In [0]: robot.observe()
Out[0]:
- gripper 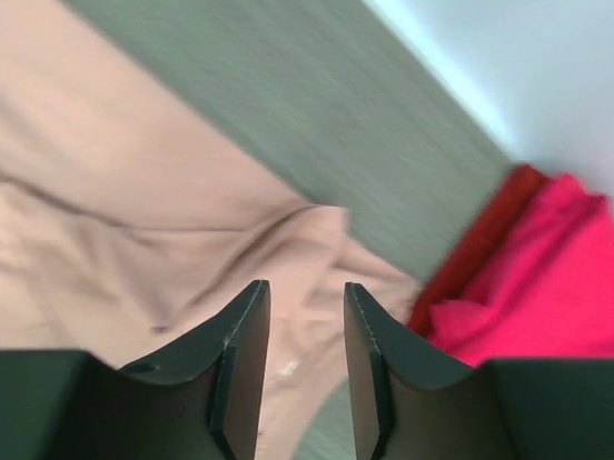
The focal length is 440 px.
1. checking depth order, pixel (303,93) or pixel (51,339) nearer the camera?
Pixel (51,339).
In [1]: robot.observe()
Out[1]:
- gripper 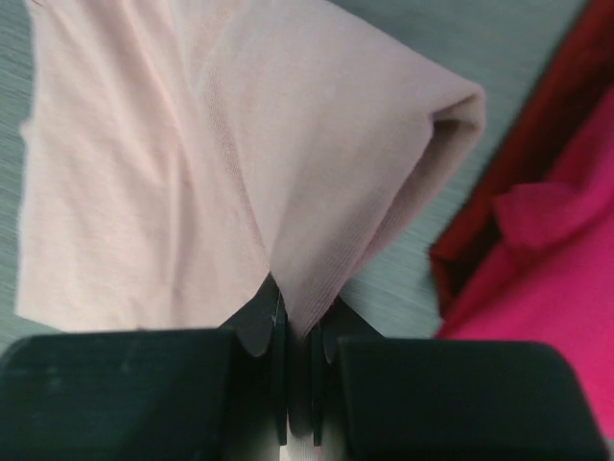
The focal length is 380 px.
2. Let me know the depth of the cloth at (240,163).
0.180 meters.
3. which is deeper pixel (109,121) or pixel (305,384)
Pixel (109,121).
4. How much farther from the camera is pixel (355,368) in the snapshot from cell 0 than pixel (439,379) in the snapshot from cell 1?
0.076 meters.
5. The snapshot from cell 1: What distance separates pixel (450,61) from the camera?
0.189 meters.
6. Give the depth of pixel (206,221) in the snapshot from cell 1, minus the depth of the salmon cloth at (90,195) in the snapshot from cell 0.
-0.054 meters.
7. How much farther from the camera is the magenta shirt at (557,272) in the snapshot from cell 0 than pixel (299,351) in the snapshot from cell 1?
0.214 meters.
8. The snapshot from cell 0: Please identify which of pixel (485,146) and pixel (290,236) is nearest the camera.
Pixel (290,236).
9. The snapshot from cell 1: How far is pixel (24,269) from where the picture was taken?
0.249 meters.
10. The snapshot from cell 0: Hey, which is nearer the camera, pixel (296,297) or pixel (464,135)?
Pixel (296,297).
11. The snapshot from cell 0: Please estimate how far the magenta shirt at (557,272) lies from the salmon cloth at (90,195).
0.320 meters.
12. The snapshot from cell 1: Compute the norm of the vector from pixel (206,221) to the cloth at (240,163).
0.058 meters.
